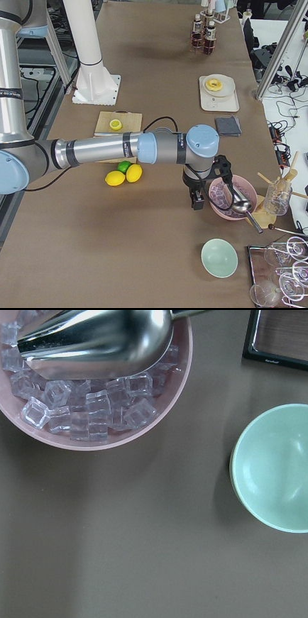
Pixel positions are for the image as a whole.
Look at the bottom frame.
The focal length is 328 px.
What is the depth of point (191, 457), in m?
0.396
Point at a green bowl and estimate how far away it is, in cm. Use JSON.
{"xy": [288, 468], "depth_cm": 38.7}
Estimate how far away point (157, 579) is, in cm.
39.0
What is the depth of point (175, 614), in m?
0.388
